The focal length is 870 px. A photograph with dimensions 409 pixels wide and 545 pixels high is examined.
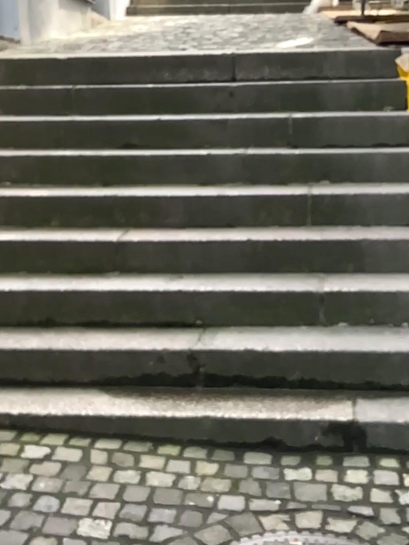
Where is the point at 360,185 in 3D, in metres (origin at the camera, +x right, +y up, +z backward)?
(0.77, 0.43, -4.31)

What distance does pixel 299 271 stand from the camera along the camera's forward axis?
381 centimetres

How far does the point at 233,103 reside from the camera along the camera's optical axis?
4965 millimetres

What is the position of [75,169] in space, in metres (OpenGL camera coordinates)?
(-0.67, 0.54, -4.59)

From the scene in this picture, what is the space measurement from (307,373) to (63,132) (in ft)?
7.34

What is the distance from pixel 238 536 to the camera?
257 cm

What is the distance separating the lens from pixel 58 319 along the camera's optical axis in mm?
3671

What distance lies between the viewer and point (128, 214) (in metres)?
4.27

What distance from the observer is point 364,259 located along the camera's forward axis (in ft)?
12.6

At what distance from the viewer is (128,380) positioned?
338 cm

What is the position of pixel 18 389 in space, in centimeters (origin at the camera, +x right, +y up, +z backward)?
(-71, -45, -336)

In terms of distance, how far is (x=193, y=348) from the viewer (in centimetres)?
343

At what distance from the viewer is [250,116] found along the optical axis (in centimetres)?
486
